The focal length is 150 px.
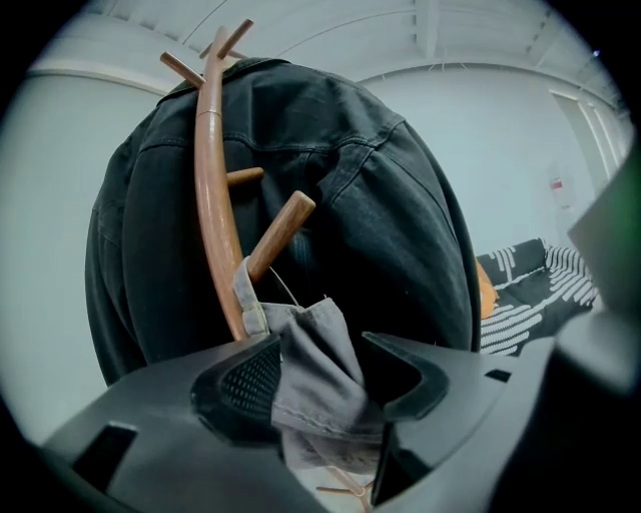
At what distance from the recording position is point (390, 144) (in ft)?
0.42

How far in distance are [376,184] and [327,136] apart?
11.4 centimetres

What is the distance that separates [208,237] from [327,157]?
166 mm

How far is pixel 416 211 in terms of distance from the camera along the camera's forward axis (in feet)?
0.36

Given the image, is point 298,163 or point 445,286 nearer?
point 445,286

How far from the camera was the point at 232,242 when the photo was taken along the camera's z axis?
12.4cm

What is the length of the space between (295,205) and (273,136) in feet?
0.61

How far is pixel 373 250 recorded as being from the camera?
0.379 ft

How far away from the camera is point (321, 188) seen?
0.16 metres

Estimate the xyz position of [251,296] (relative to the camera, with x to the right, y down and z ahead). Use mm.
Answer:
(-47, 26, 97)

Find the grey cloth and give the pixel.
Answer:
(314, 371)

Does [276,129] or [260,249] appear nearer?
[260,249]

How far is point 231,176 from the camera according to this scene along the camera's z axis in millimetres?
144

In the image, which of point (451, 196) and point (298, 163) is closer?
point (451, 196)

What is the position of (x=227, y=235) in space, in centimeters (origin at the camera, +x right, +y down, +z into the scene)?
(-8.3, -2.0, 12.2)

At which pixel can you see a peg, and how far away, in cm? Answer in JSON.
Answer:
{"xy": [280, 231], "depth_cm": 9.9}

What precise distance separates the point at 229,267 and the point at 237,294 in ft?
0.08

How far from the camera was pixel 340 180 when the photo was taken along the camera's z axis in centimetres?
13.8

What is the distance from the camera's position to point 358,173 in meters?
0.13
